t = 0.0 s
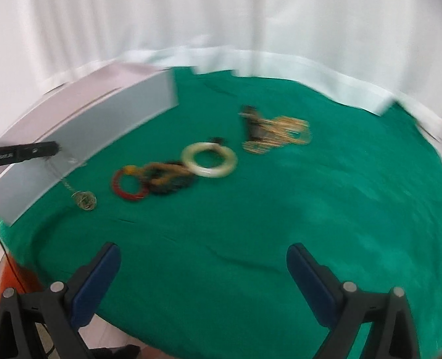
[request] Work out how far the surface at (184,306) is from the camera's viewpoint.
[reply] 18.3 centimeters
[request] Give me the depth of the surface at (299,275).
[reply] 8.8 centimeters
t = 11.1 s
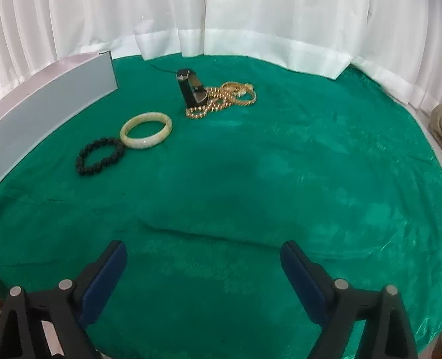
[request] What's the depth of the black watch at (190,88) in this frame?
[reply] 28.8 centimeters
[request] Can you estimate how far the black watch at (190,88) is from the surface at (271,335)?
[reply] 32.3 centimeters
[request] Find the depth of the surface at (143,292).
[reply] 13.8 centimeters
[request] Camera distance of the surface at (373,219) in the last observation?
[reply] 18.3 centimeters
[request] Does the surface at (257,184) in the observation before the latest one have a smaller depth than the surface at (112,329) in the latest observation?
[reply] no
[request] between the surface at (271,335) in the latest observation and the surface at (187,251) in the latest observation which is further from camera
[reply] the surface at (187,251) in the latest observation
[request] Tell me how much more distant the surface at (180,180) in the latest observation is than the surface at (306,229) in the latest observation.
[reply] 3.5 centimeters
